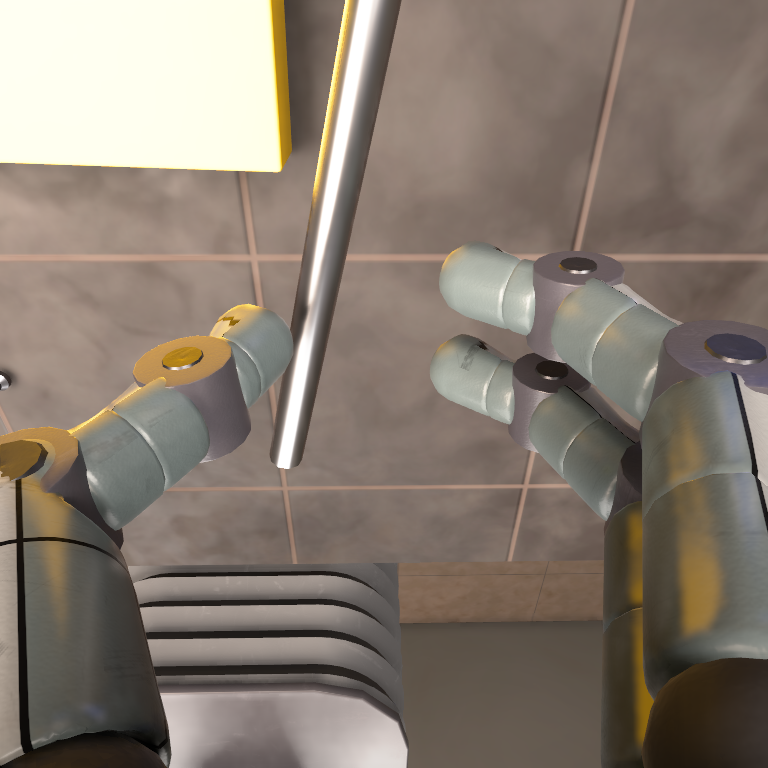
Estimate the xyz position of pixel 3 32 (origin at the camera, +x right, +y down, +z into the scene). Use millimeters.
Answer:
(-130, -120, 186)

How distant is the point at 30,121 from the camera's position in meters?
0.202

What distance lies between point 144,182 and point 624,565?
25.2cm

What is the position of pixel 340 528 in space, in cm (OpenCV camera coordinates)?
(-3.1, 10.2, 38.5)

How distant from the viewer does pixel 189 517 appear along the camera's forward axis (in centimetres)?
37.6

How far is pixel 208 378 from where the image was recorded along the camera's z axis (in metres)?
0.098

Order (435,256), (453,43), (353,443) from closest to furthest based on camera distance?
(453,43) → (435,256) → (353,443)

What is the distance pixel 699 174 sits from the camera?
0.826 ft

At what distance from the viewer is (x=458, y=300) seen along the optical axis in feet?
0.372

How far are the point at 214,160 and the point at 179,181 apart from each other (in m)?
0.047

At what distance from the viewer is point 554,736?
152.5 centimetres

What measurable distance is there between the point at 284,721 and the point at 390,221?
429 millimetres

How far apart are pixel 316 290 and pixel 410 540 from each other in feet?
0.983

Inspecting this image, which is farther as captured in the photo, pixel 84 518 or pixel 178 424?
pixel 178 424

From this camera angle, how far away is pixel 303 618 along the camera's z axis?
20.01 inches

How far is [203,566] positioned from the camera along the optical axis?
22.02 inches

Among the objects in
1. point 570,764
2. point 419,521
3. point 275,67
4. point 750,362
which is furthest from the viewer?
point 570,764

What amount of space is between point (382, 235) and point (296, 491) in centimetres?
18.3

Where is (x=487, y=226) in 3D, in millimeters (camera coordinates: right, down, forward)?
(50, -76, 264)

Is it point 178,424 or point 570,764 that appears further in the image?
point 570,764

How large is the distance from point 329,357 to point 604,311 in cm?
22.6

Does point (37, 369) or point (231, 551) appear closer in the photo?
point (37, 369)

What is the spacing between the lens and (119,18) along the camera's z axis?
7.28 inches
